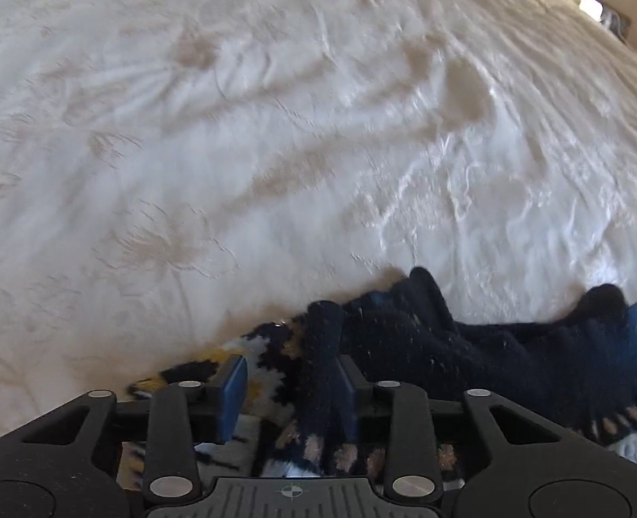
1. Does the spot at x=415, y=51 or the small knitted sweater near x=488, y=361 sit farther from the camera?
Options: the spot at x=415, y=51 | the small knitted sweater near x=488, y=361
the spot at x=415, y=51
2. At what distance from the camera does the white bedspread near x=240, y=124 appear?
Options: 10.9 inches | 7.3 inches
10.9 inches
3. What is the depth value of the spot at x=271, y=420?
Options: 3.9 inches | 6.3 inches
6.3 inches
